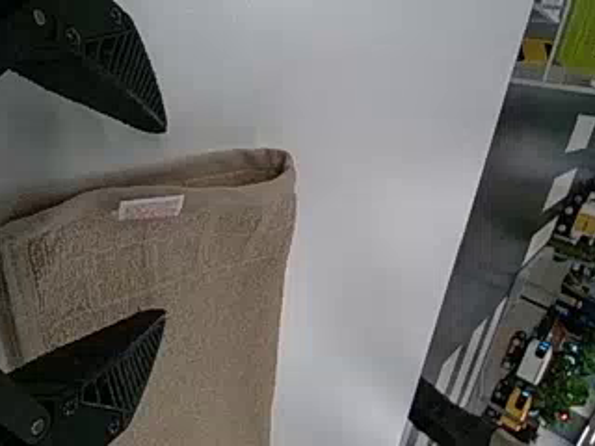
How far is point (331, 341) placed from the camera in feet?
1.425

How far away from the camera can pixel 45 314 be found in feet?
0.655

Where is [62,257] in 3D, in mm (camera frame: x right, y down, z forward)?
(-111, 16, 195)

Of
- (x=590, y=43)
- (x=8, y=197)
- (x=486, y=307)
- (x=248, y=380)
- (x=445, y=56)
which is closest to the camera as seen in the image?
(x=8, y=197)

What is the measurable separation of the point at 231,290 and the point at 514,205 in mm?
4736

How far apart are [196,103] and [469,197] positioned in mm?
481

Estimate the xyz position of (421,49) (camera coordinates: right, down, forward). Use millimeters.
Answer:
(111, -155, 352)

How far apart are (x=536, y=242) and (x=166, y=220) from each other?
6.804 meters

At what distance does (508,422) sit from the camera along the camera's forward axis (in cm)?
722.6

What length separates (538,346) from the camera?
270.93 inches

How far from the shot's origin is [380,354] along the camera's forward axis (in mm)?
551

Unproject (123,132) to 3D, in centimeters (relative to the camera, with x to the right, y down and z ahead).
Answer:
(-8.3, -4.3, 19.8)

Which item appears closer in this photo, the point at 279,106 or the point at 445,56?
the point at 279,106

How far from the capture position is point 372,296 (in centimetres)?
47.0

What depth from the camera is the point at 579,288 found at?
24.693ft

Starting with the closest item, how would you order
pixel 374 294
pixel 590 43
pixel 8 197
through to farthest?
pixel 8 197 → pixel 374 294 → pixel 590 43

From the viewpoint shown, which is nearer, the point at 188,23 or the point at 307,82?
the point at 188,23

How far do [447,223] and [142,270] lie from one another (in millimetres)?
443

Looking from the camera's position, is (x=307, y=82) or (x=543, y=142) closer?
(x=307, y=82)

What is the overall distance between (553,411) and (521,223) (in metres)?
5.090

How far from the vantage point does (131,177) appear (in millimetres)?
209

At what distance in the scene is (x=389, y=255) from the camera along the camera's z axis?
46.0 centimetres

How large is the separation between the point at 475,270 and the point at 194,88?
434.0cm
